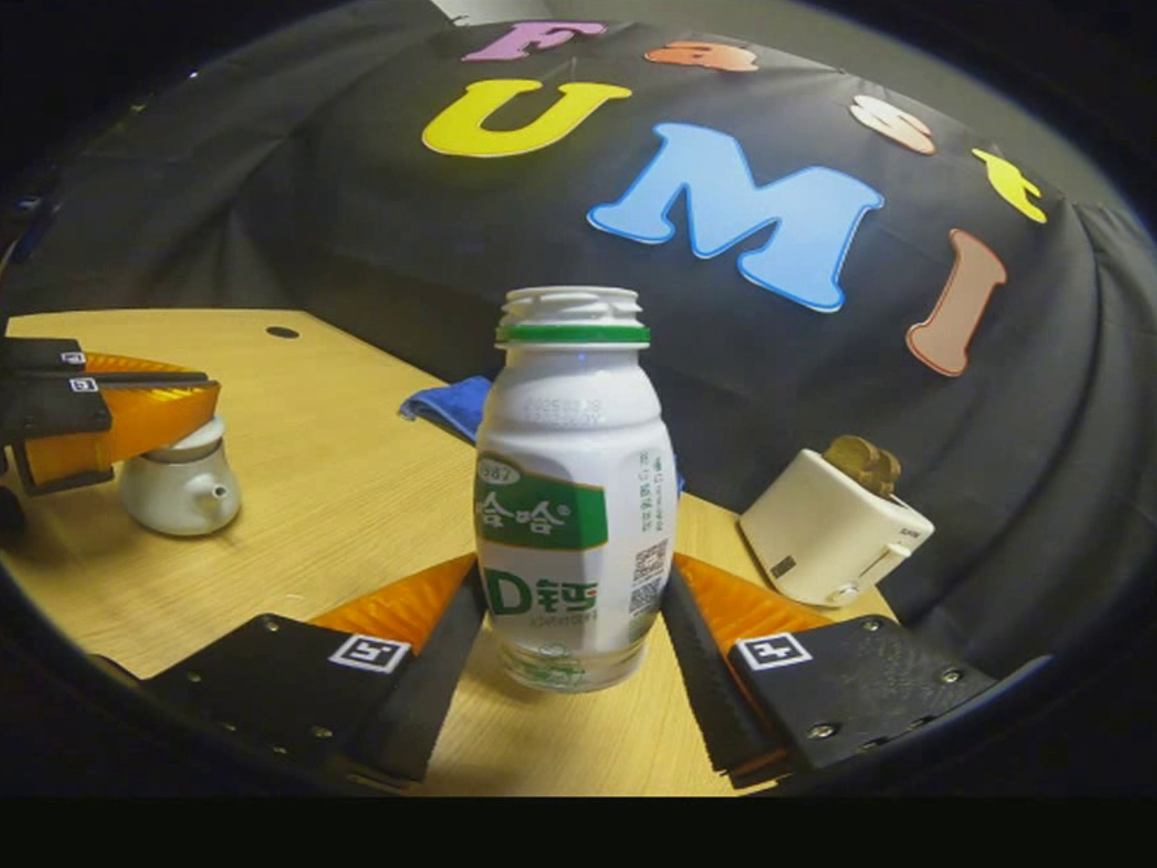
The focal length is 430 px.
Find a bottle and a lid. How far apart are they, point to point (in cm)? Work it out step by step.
Bottle: at (575, 465), depth ≈ 10.0 cm
Lid: at (575, 315), depth ≈ 10.1 cm
Difference across the image ≈ 4.1 cm
Depth difference = 10.1 - 10.0 = 0.1 cm
Total distance = √(difference across the image² + depth difference²) = √(4.1² + 0.1²) = 4.1 cm
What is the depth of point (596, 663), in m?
0.122
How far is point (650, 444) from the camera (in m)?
0.108
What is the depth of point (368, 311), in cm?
69.7
